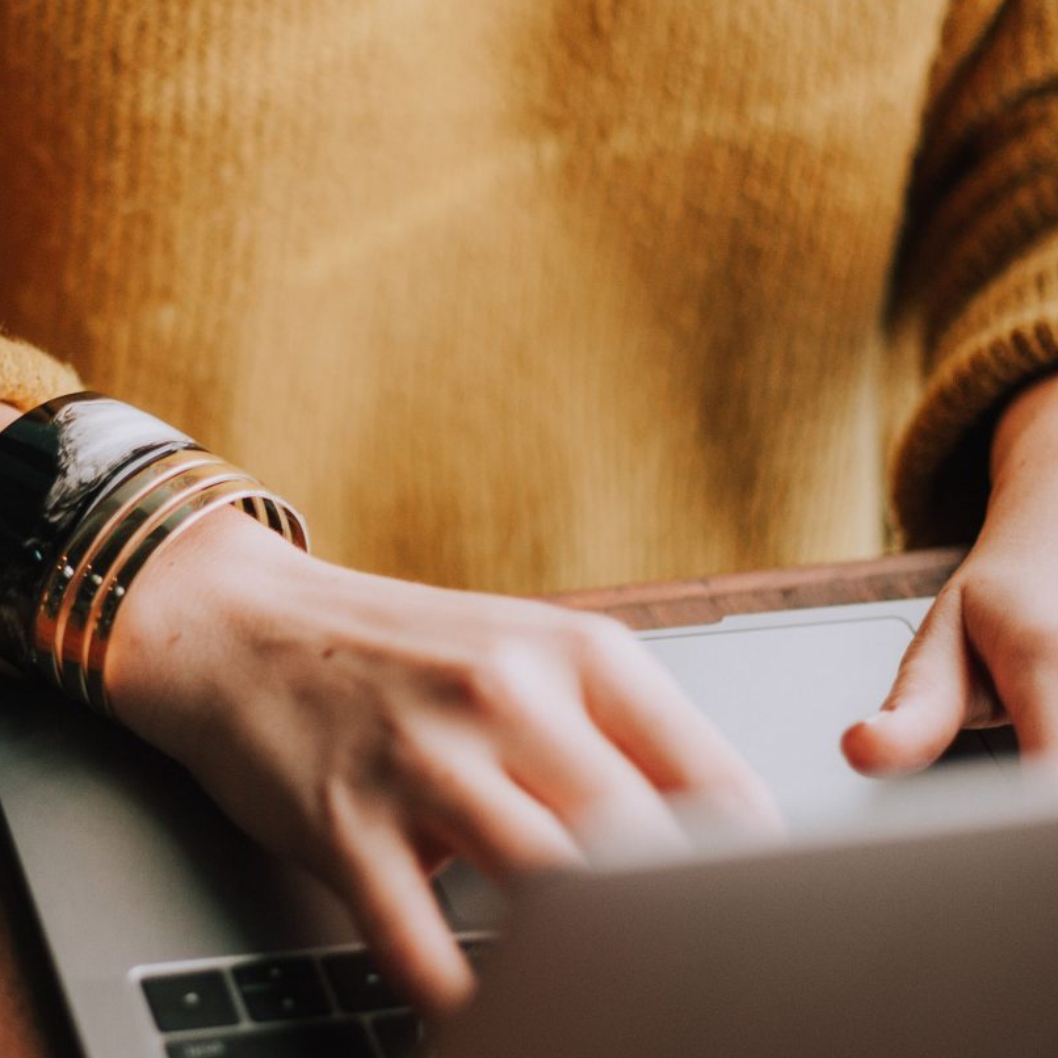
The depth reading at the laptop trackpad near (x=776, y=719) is 53.3 centimetres.
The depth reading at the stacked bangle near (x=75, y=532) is 51.2 centimetres.
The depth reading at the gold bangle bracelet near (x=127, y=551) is 51.1 centimetres.
